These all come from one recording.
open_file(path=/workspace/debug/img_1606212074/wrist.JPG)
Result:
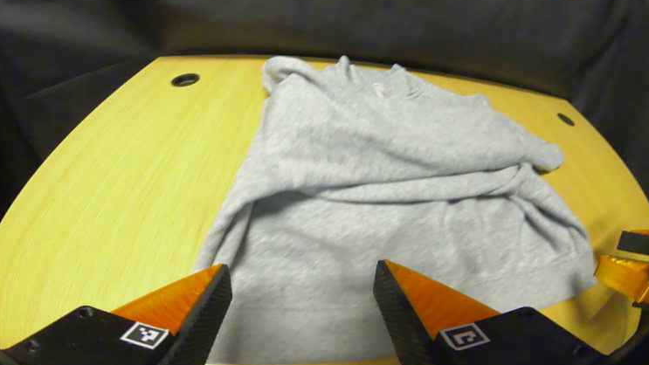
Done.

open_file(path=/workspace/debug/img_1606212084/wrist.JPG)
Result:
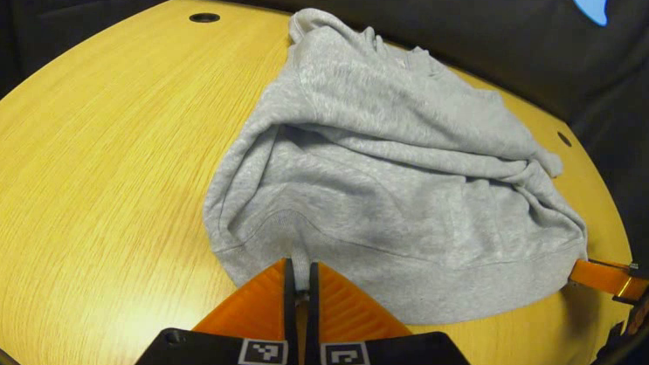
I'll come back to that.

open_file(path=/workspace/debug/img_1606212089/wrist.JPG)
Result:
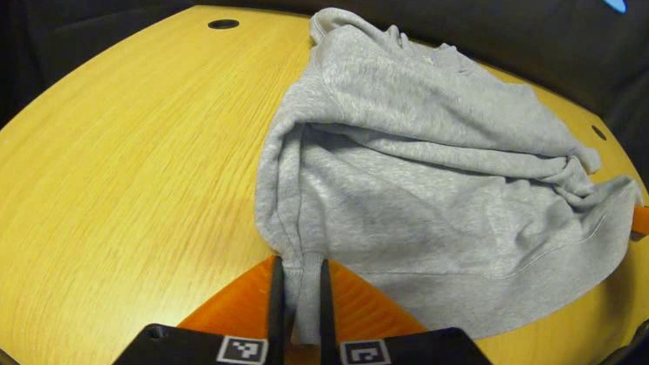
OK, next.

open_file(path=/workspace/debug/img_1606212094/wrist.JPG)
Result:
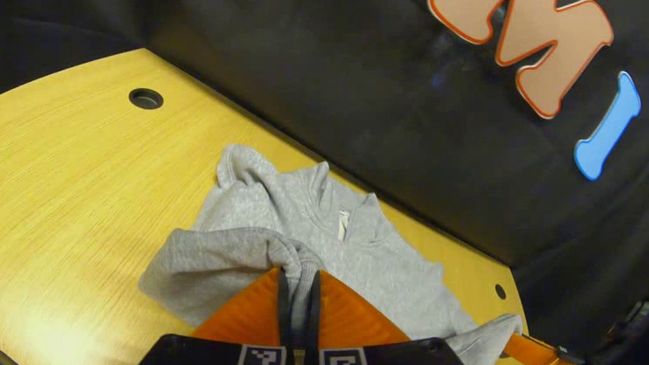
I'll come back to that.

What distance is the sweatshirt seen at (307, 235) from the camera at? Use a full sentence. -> The depth of the sweatshirt seen at (307, 235) is 30.7 centimeters.
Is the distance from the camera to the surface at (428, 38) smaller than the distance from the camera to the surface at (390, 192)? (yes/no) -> Yes.
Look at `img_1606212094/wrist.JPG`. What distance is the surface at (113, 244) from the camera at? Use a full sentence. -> The surface at (113, 244) is at a depth of 18.5 centimeters.
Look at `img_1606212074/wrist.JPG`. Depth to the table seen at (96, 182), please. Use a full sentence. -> The distance between the lens and the table seen at (96, 182) is 24.6 centimeters.
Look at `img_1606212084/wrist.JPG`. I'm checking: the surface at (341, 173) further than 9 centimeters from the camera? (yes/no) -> Yes.
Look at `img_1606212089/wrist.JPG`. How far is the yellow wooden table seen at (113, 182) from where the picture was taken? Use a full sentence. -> From the lens, the yellow wooden table seen at (113, 182) is about 15.9 centimeters away.
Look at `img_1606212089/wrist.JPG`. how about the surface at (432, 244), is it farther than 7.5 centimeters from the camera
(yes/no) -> Yes.
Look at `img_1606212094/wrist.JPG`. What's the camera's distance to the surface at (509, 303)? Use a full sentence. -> The surface at (509, 303) has a depth from the camera of 49.0 centimeters.
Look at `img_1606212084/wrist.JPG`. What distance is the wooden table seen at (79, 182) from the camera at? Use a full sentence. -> The picture puts the wooden table seen at (79, 182) at a depth of 14.3 centimeters.
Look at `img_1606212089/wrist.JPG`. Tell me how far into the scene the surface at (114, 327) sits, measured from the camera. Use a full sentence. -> From the lens, the surface at (114, 327) is about 10.1 centimeters away.
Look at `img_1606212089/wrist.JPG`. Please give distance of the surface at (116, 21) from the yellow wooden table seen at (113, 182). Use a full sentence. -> The 3D distance between the surface at (116, 21) and the yellow wooden table seen at (113, 182) comes to 51.9 centimeters.
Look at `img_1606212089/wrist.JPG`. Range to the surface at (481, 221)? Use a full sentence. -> The picture puts the surface at (481, 221) at a depth of 17.9 centimeters.
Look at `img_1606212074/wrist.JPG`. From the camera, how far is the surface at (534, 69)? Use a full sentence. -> The range from the camera to the surface at (534, 69) is 46.8 centimeters.
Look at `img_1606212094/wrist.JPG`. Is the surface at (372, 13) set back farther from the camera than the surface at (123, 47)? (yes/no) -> No.
